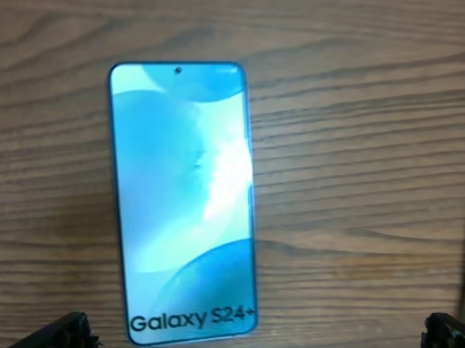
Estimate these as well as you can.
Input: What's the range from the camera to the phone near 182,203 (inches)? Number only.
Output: 8.1
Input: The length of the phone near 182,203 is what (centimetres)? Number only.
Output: 15.8
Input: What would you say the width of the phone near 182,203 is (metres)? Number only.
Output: 0.075
